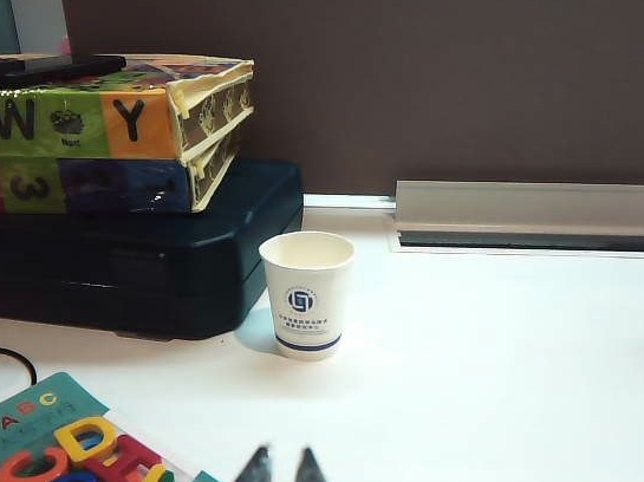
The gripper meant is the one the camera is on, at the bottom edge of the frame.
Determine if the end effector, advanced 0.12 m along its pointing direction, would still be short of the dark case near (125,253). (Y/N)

Y

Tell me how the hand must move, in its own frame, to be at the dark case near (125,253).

0.158 m to the left, then 0.123 m down, then 0.301 m forward

